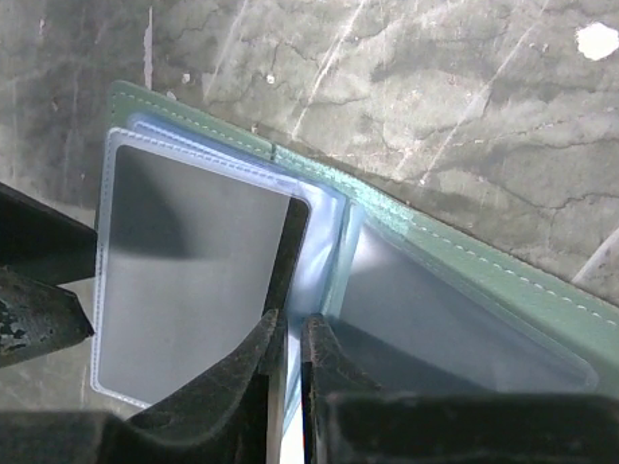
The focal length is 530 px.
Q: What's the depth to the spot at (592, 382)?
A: Approx. 11.7 cm
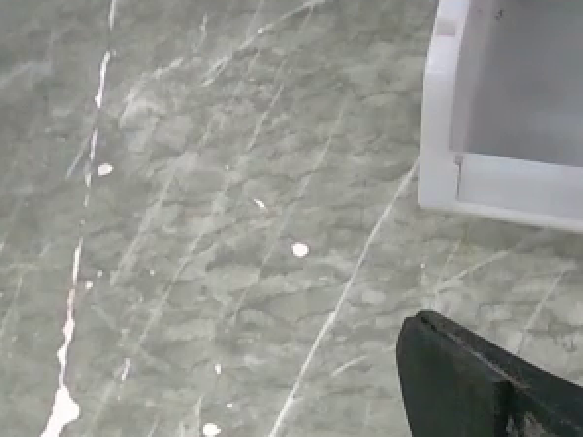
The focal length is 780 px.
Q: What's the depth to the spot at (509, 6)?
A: Approx. 35.3 cm
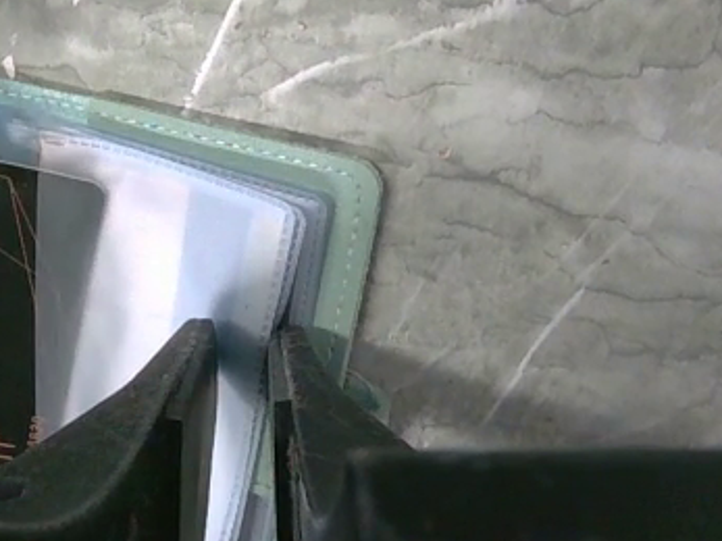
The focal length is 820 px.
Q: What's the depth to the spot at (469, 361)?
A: Approx. 15.1 cm
